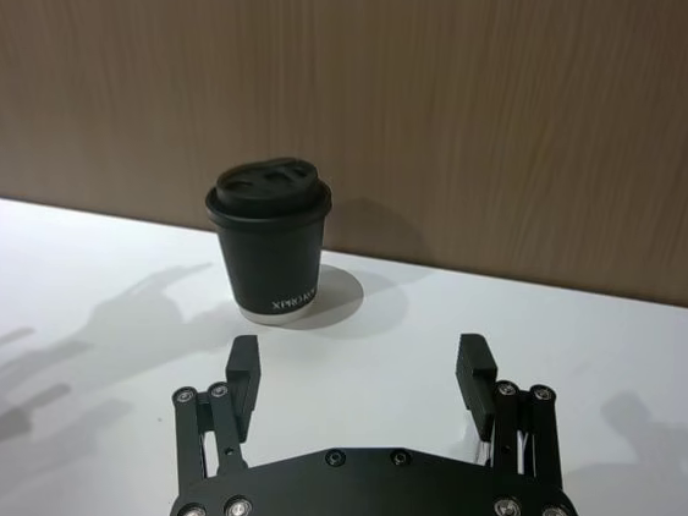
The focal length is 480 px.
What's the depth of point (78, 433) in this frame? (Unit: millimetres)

Around 291 millimetres

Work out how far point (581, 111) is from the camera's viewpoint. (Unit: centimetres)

Around 34.8 centimetres

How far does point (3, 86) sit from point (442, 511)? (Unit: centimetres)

Around 59.5 centimetres

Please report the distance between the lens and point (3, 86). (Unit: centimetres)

Around 49.1 centimetres

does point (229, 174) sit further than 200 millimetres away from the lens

Yes

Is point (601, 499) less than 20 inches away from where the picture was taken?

Yes

